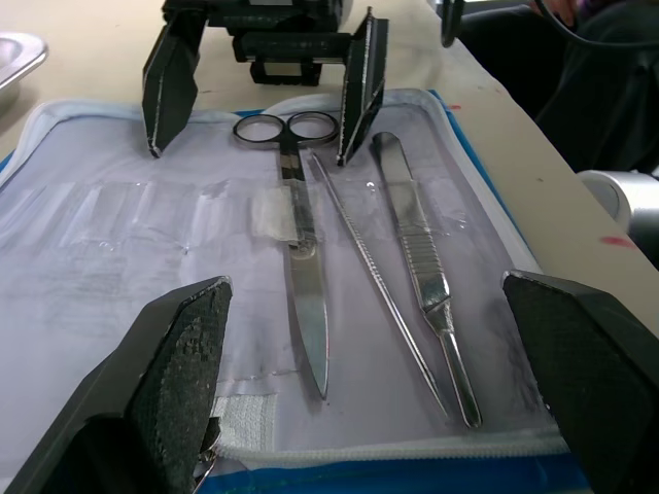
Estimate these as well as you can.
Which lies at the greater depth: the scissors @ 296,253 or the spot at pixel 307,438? It would be the scissors @ 296,253.
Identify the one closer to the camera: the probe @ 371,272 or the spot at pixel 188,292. The nearer one is the spot at pixel 188,292.
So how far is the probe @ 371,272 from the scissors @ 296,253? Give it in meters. It's about 0.023 meters.
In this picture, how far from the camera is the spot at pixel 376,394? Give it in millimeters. 88 millimeters, roughly.
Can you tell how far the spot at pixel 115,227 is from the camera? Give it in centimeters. The camera is 12.9 centimeters from the spot at pixel 115,227.
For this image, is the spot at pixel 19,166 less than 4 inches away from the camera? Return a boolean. false
